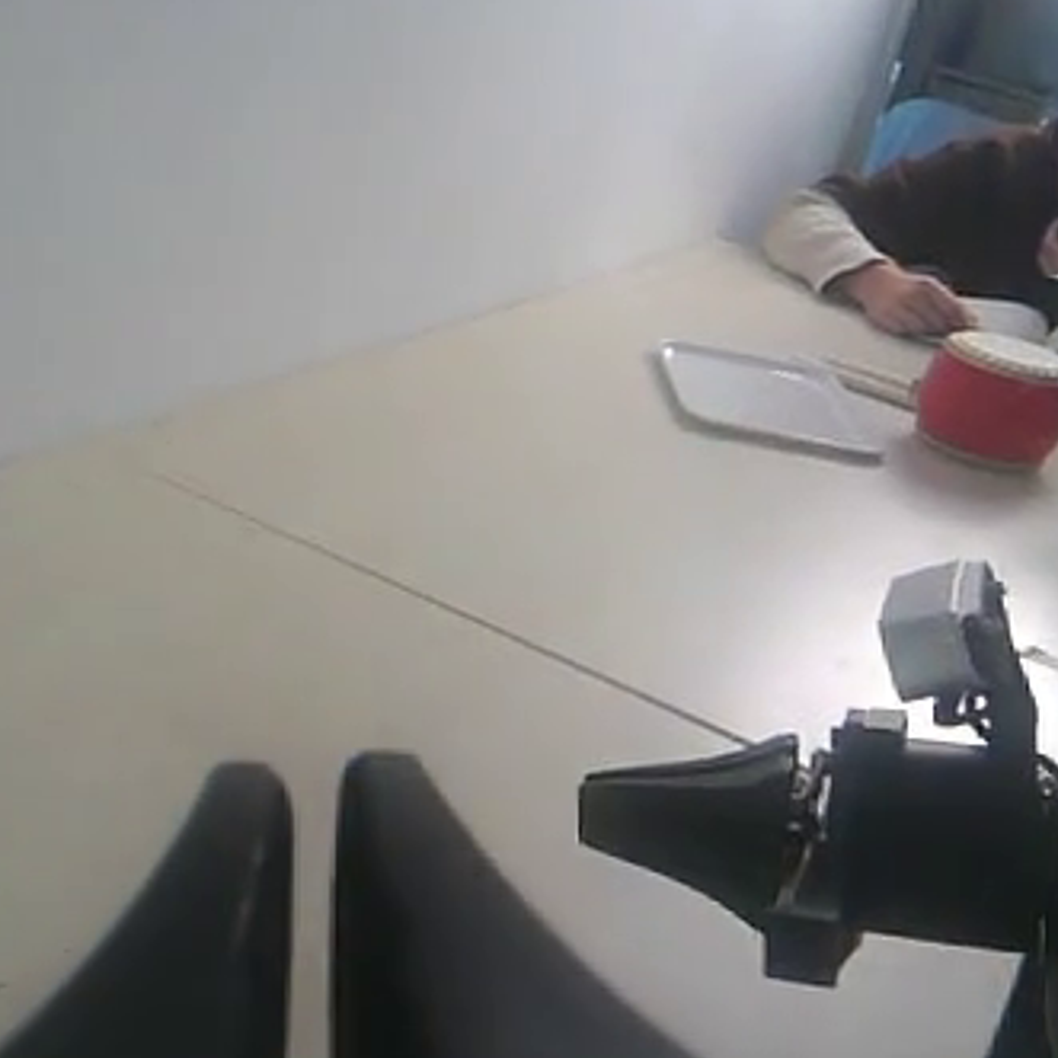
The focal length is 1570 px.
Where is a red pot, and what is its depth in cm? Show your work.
Location: (992, 401)
Edge pixels: (982, 464), (1013, 337)
Size in the image = √((1013 - 982)² + (464 - 337)²) = 131 px
True size ≈ 11.8 cm
Depth = focal length · true size / size in the image = 1570 · 11.8 / 131 = 141.4 cm
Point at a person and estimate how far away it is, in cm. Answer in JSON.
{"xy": [1024, 183], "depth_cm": 177.0}
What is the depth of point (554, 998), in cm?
8.1
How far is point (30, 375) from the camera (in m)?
1.03
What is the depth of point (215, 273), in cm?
114.0
